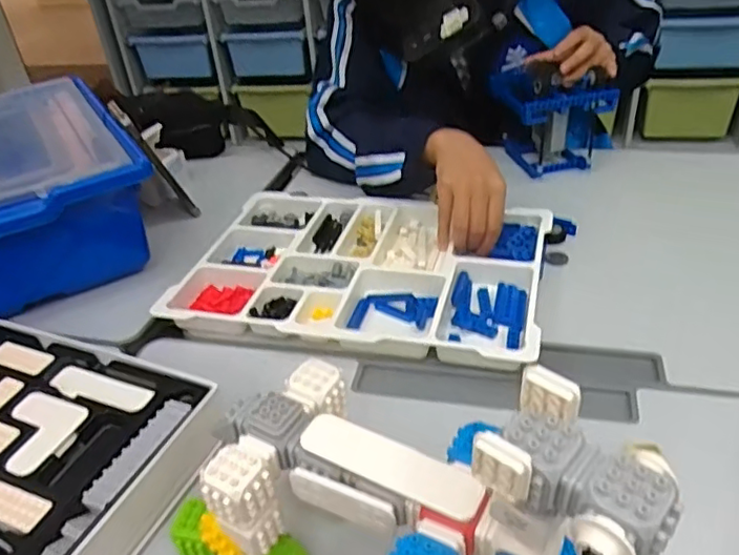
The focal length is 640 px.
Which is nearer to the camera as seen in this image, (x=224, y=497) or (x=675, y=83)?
(x=224, y=497)

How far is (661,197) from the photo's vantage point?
0.837 metres

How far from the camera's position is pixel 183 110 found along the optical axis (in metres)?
0.968

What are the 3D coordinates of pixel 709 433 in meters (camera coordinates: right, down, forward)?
(0.265, 0.122, 0.501)

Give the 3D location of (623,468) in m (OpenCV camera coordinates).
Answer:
(0.104, 0.078, 0.263)

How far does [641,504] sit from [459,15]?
0.645 metres

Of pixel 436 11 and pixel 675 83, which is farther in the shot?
pixel 675 83

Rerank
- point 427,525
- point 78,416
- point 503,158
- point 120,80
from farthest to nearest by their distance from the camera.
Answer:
1. point 120,80
2. point 503,158
3. point 78,416
4. point 427,525

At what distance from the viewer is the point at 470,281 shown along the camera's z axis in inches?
26.69

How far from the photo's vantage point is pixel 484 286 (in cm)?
67.6

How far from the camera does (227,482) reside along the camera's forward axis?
0.362 m

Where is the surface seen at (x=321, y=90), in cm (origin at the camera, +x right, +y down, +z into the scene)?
(-7.1, -27.6, 94.8)

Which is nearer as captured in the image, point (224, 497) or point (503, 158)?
point (224, 497)

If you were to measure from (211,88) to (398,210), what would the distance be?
1820 millimetres

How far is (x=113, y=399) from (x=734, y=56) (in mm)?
2087

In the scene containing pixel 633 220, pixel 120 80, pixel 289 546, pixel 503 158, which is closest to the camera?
pixel 289 546

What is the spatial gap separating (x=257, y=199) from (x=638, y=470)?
0.653 m

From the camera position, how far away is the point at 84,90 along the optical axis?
2.958ft

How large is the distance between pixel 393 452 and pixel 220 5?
212.3 cm

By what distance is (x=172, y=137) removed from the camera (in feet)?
3.182

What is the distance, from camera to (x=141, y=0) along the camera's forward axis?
7.350 ft

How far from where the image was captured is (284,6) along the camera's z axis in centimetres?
212.8

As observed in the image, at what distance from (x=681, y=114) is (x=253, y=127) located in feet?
5.297
